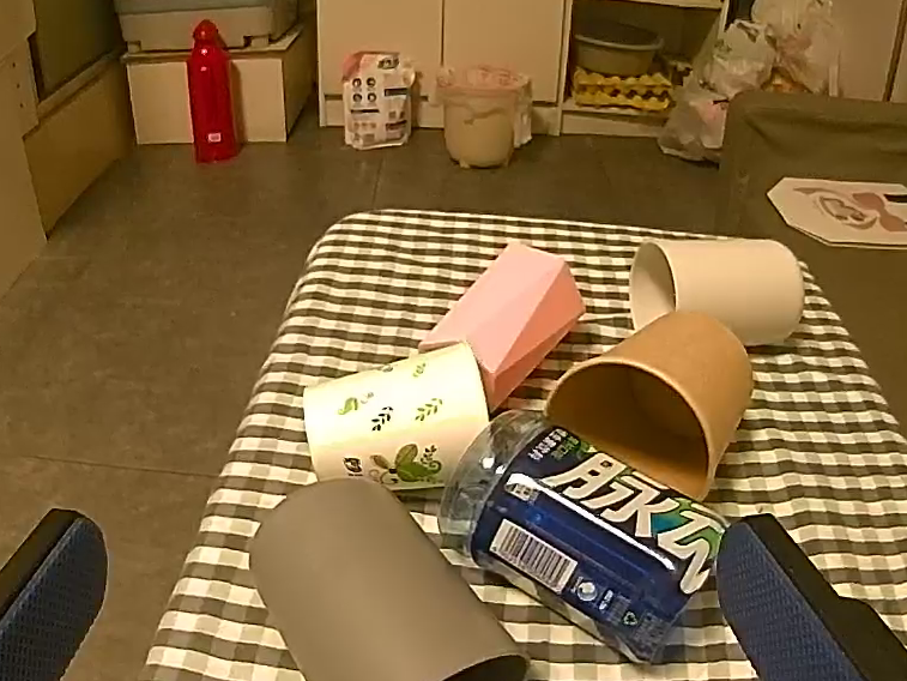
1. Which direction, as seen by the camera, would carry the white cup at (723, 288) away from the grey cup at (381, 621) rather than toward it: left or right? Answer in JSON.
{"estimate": "right"}
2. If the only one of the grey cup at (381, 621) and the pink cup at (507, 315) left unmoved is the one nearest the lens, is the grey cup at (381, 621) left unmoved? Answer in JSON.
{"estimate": "yes"}
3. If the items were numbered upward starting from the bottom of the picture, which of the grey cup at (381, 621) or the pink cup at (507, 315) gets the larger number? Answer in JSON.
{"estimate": "the pink cup"}
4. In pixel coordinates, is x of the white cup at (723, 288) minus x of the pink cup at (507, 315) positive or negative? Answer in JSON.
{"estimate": "positive"}
